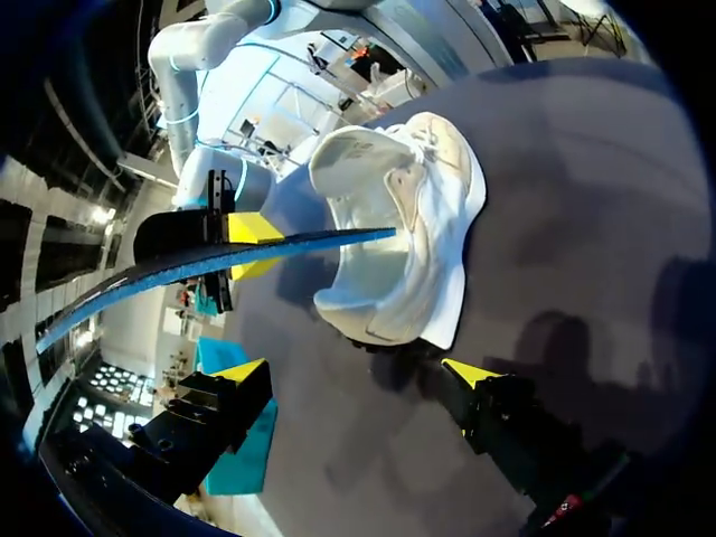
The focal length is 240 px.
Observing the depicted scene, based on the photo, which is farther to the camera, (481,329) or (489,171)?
(489,171)

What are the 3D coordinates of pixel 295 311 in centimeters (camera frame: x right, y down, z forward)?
(-11.4, 7.1, 43.8)

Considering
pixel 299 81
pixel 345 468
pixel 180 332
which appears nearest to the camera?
pixel 345 468

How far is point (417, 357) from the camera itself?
224 millimetres

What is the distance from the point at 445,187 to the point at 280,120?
11.774 feet

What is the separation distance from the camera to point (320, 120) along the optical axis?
2.805m

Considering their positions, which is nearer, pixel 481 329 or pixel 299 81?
pixel 481 329

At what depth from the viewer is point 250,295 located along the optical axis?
0.701 m

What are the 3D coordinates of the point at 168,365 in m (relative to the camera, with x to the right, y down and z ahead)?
(-5.911, 2.875, 5.303)

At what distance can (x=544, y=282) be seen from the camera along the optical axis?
151mm

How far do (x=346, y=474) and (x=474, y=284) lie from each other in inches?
11.12

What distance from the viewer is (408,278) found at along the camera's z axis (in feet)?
0.527

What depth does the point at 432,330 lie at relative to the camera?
18.9 cm

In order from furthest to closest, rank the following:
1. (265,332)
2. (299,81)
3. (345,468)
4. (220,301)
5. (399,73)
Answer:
(299,81) > (399,73) > (265,332) > (345,468) > (220,301)

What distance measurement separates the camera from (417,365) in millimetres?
221

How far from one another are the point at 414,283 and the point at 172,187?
289.82 inches

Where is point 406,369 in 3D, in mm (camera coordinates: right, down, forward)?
(53, 99, 228)

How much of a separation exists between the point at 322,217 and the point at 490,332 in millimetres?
386

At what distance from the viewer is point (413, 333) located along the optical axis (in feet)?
0.596

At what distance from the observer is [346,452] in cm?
24.2

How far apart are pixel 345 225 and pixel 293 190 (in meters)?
0.552

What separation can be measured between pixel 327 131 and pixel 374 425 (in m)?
3.210

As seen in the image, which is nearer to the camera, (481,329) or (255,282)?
(481,329)
